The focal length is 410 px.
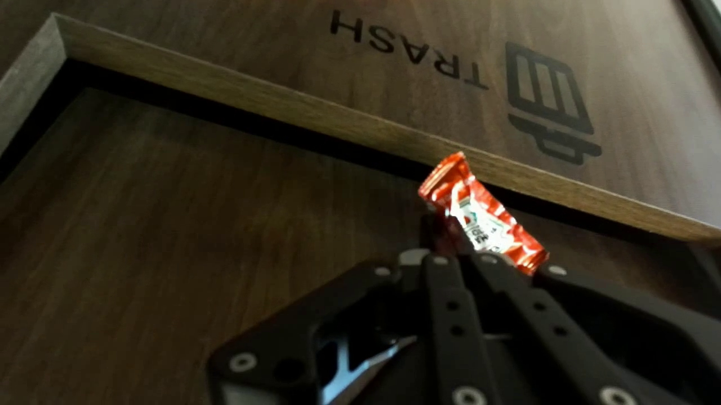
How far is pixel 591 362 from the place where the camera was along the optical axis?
0.251 feet

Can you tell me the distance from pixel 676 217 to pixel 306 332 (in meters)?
0.22

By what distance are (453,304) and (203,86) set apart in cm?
12.5

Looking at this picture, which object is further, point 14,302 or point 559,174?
point 559,174

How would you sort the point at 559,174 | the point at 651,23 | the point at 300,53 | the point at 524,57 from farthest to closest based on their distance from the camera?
the point at 651,23 → the point at 524,57 → the point at 559,174 → the point at 300,53

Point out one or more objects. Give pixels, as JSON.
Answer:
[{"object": "wood panel", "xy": [197, 225]}, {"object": "tomato sachet", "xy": [495, 225]}]

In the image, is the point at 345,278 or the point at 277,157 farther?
the point at 277,157

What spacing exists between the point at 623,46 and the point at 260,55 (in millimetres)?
259

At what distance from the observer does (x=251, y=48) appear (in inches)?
6.47

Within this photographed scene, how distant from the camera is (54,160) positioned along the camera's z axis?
0.14 m

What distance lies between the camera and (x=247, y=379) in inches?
3.20

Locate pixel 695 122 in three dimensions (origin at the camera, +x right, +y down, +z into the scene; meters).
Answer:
(0.221, -0.054, 0.274)

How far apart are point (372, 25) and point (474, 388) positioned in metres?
0.17

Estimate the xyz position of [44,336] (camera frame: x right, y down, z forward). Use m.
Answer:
(-0.084, 0.035, 0.109)

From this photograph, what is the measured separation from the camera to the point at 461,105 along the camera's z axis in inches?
7.68

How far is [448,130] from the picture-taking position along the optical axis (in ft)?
0.60

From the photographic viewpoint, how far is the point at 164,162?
5.98 inches

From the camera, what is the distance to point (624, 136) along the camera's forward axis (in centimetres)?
23.4
